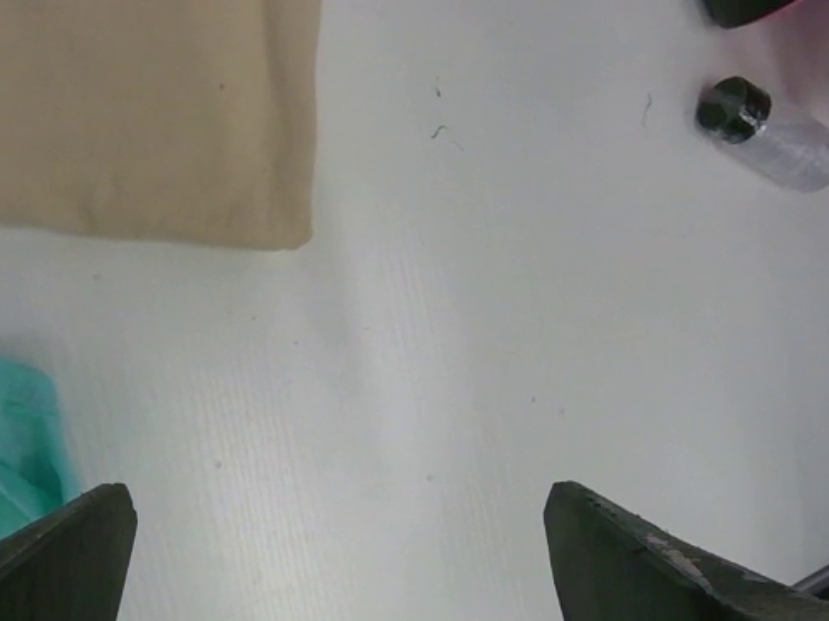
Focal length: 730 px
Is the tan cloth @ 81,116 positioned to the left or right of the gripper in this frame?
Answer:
left
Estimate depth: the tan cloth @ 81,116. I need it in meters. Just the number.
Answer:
0.245
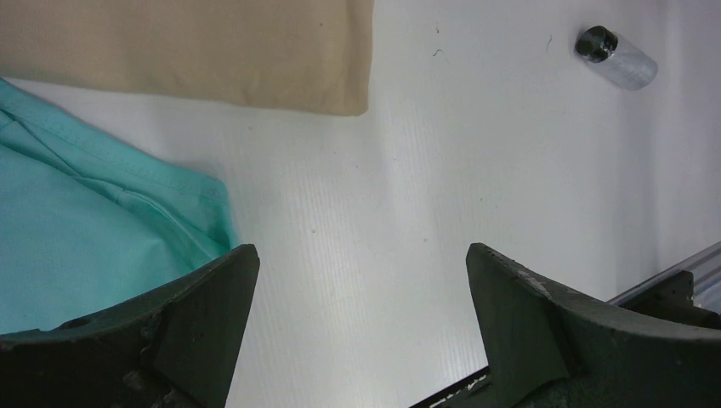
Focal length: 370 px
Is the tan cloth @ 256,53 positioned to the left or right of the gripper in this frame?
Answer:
left
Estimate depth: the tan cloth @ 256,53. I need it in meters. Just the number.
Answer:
0.229
